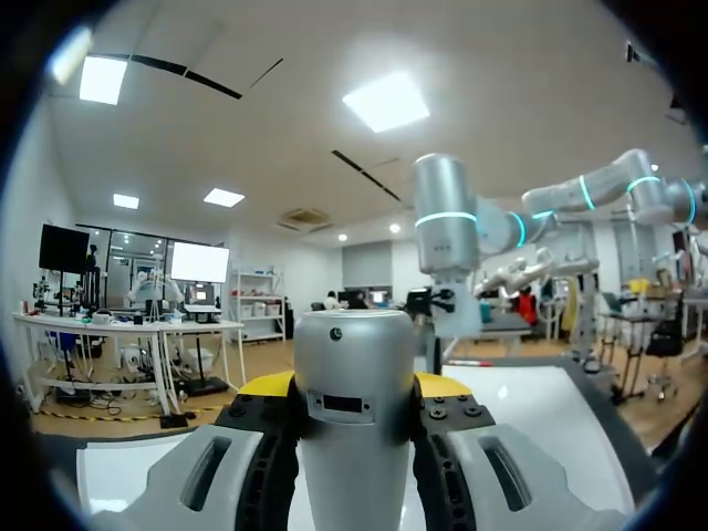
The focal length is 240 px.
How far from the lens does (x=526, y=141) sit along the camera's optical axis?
6.135 feet

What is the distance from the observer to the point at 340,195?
3.654 meters

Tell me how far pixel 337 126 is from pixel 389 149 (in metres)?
0.708

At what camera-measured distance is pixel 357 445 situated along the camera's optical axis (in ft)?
0.228

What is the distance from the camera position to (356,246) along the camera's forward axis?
6.186 meters

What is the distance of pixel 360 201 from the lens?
12.785 feet

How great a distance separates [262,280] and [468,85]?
526.4 cm

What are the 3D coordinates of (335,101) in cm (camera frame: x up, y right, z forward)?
(154.7, -21.3, 168.3)

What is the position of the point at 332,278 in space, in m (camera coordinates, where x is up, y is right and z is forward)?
(-0.131, -0.736, 6.371)

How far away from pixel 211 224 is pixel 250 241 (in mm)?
1029

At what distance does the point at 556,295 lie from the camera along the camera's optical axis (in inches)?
145.35

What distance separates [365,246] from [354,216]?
1600 millimetres

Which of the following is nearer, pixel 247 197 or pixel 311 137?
pixel 311 137

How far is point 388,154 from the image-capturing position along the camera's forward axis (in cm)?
254.6

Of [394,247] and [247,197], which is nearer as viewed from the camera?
[247,197]

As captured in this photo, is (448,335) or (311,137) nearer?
(448,335)

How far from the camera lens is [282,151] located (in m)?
2.386
